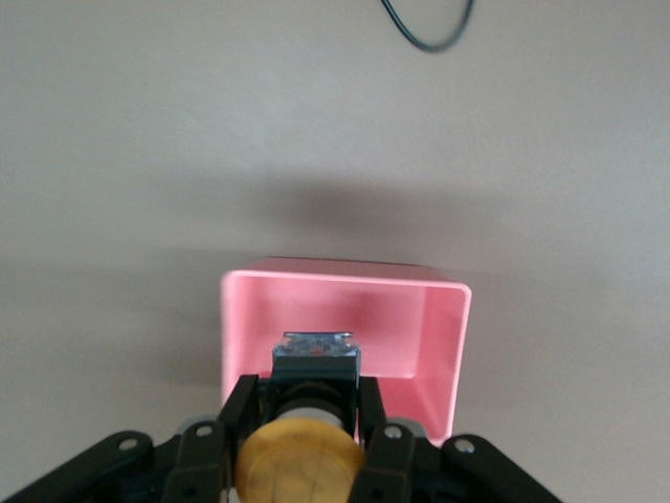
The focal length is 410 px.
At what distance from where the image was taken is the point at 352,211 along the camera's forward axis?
0.30m

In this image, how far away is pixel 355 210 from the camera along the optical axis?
301 millimetres

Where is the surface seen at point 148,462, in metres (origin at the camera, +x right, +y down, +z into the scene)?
(-0.051, 0.056, 0.108)

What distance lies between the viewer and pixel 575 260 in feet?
1.03

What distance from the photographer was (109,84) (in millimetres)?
277

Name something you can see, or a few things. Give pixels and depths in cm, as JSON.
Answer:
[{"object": "orange-yellow button", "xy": [299, 463], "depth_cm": 11.7}]

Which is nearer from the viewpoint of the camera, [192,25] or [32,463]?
[192,25]

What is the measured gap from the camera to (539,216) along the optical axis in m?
0.31

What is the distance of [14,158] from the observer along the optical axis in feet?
0.93

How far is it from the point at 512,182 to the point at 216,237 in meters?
0.23

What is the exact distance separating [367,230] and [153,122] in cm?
17.1

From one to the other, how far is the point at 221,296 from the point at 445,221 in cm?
17.9

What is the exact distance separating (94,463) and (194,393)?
0.24 meters

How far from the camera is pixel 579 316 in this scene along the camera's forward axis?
32.5 cm

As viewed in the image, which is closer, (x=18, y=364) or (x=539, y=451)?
(x=18, y=364)

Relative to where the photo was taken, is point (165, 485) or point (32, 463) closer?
point (165, 485)

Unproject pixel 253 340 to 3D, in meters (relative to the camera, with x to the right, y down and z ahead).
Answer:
(-0.060, 0.063, 0.292)

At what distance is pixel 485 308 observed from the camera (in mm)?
320
